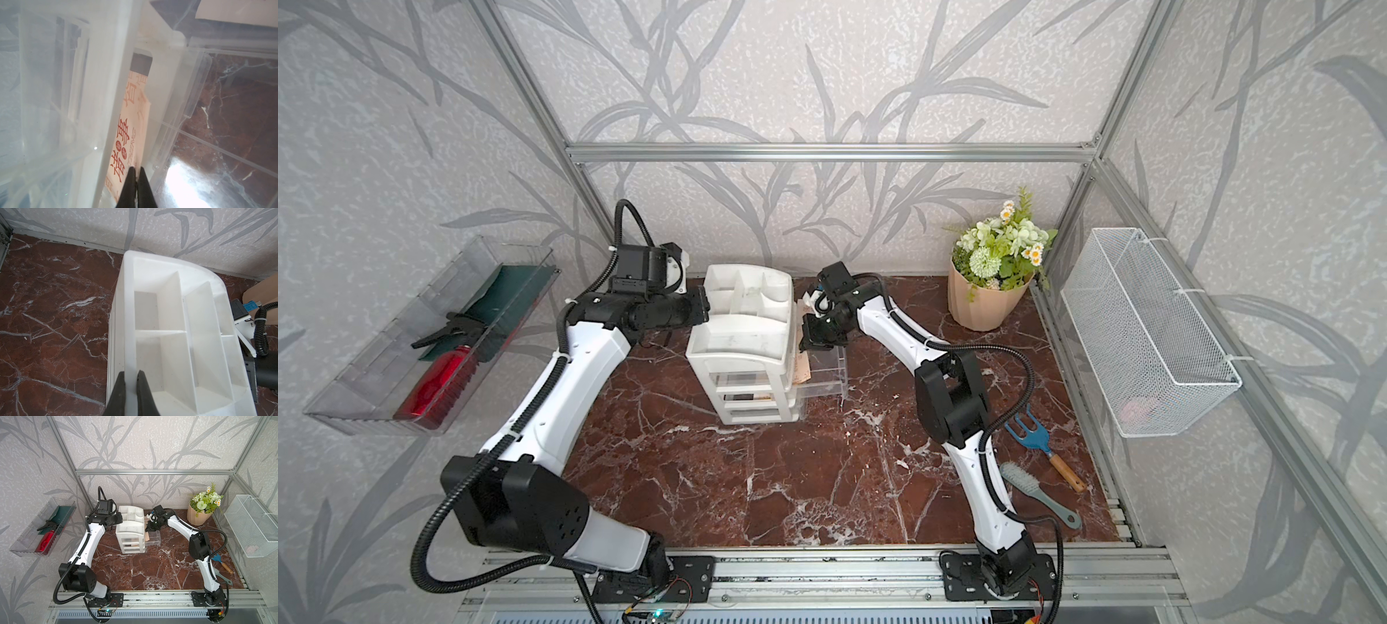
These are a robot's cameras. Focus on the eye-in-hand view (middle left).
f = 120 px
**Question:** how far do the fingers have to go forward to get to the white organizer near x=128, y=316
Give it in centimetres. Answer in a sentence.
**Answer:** In the gripper's forward direction, the gap from the tips to the white organizer near x=128, y=316 measures 1.5 centimetres.

